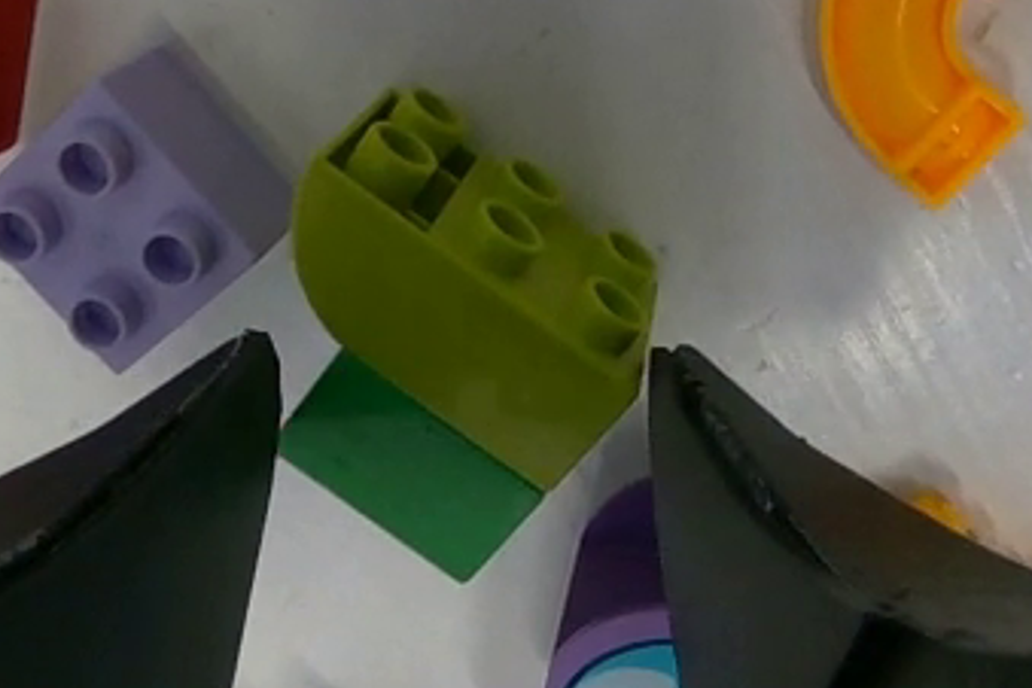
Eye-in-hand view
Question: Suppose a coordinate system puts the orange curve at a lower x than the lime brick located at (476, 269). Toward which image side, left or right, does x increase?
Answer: left

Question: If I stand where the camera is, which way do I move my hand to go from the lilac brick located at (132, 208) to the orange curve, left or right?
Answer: right

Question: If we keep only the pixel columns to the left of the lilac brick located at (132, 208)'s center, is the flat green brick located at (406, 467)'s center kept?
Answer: no

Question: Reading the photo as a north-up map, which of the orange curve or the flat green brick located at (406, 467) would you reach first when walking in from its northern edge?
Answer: the orange curve

